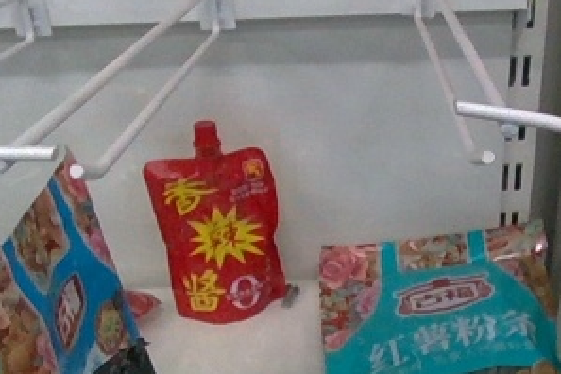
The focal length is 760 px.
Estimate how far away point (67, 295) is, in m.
0.383
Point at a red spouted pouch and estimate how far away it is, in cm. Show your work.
Location: (214, 199)
Endpoints: (162, 235), (276, 206)
Span in pixels = √((276 - 162)² + (235 - 206)²) = 118 px
Real span ≈ 9.2 cm
Distance from the camera = focal length × real span / span in pixels = 760 × 9.2 / 118 = 59.3 cm
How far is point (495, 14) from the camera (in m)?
0.586
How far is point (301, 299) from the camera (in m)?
0.666
